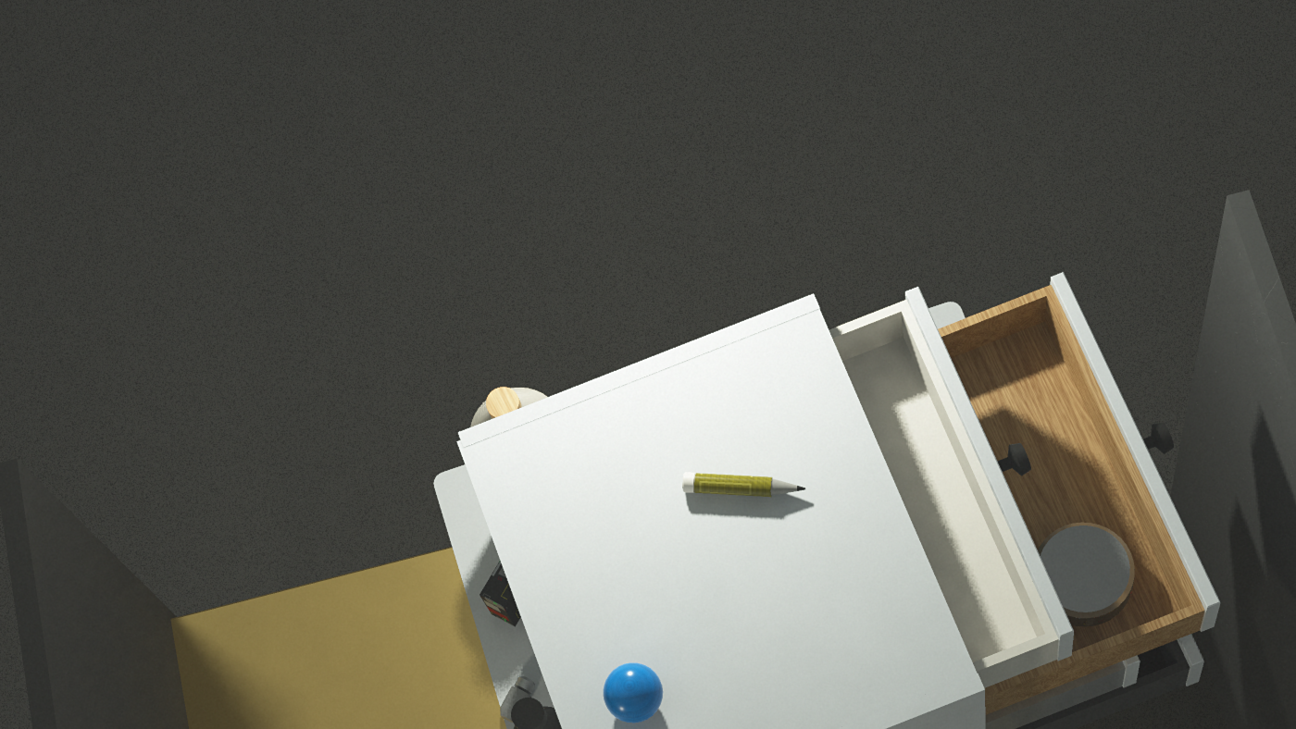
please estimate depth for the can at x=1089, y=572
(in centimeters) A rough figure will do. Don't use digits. two hundred thirty-two centimetres
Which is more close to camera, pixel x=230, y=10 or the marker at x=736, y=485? the marker at x=736, y=485
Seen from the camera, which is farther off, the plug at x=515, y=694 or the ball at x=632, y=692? the plug
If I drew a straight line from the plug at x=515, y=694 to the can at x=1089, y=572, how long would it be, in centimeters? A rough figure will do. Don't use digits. sixty-two centimetres
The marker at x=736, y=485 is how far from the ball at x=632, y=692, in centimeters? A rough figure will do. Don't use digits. twenty centimetres
